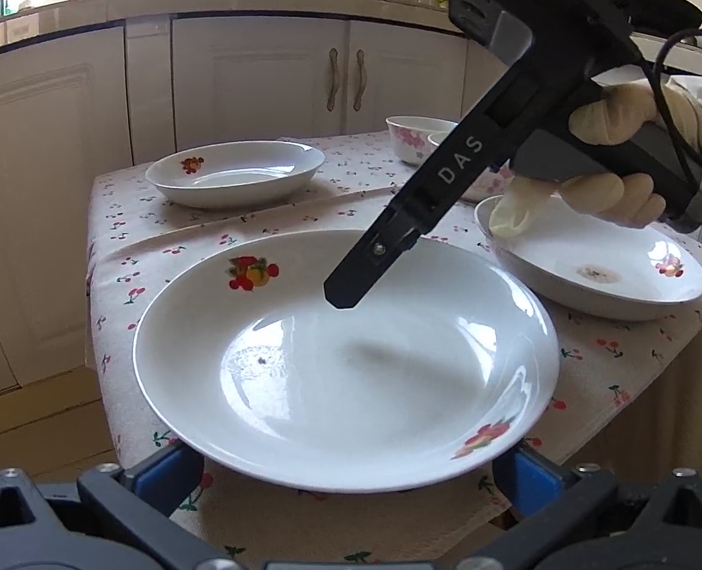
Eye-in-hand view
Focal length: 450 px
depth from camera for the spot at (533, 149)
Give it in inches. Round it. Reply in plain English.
Depth: 7 inches.
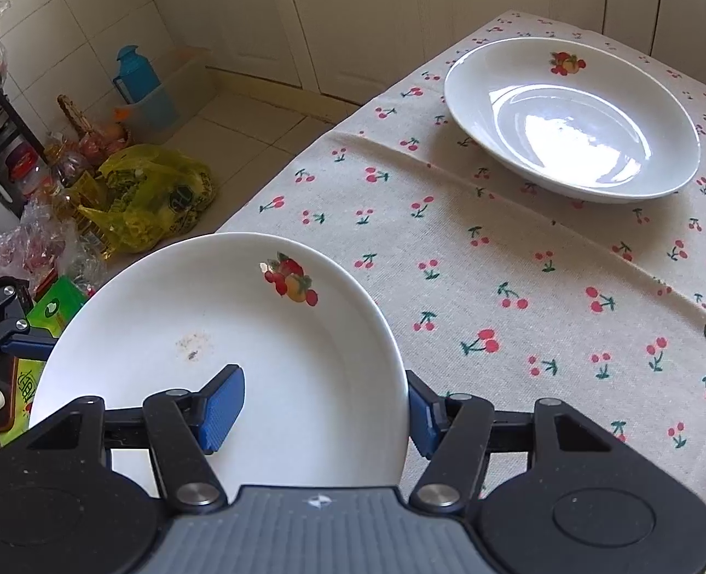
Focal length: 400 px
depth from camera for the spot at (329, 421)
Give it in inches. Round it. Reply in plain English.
Depth: 5 inches.
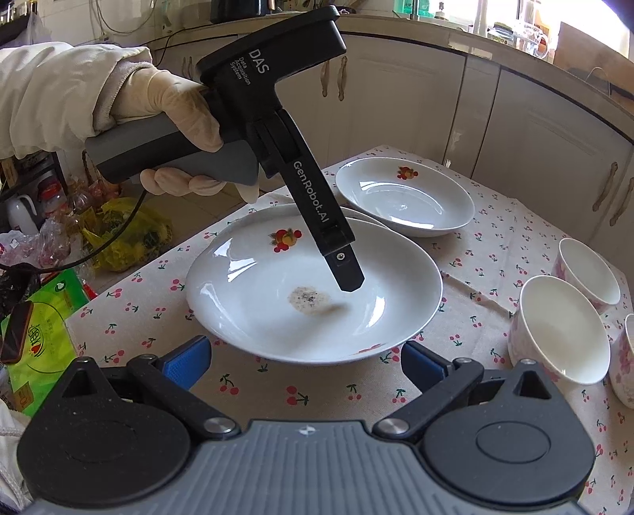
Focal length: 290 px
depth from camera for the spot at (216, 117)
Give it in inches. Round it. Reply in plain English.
Depth: 6 inches.
